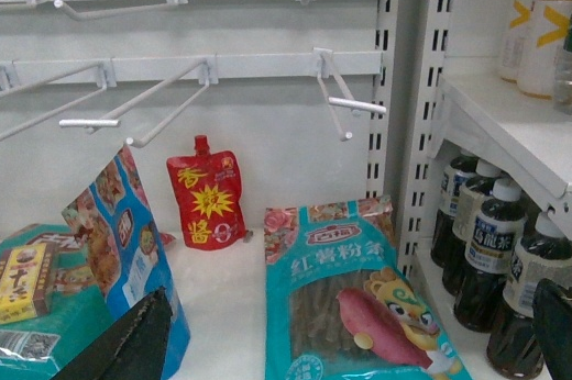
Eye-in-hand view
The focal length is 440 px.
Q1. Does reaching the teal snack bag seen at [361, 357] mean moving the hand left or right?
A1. Right

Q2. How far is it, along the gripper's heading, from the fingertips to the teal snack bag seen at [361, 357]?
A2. 8.8 inches

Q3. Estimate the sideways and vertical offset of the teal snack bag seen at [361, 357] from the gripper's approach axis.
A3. 1.8 inches right, then 10.9 inches down

